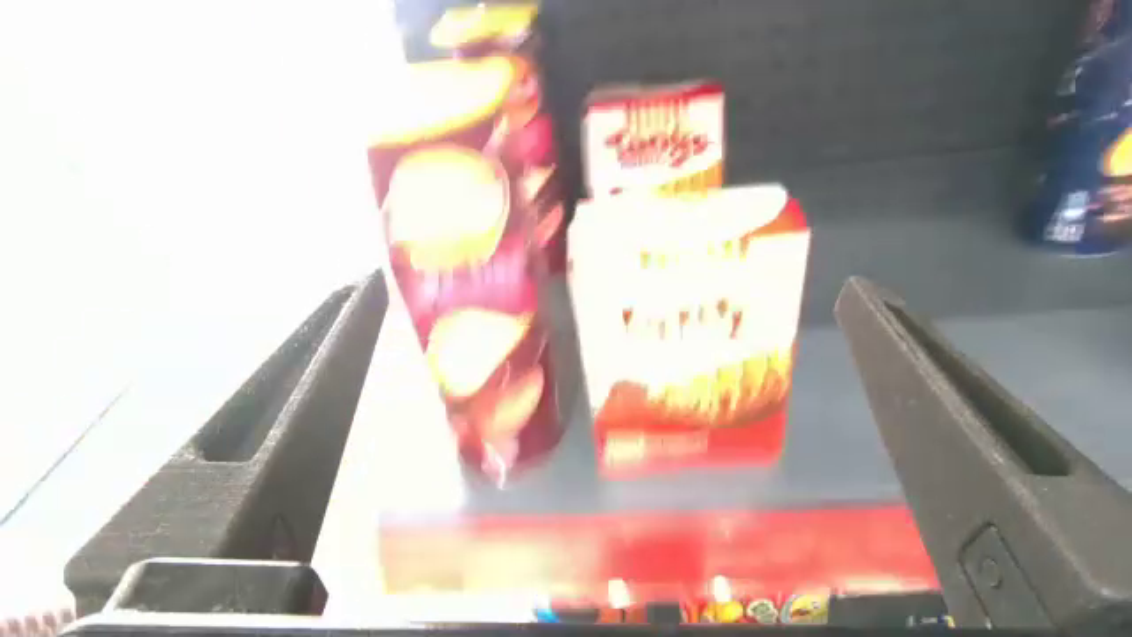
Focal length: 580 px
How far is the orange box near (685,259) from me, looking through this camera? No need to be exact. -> approx. 24 cm
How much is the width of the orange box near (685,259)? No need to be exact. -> approx. 10 cm
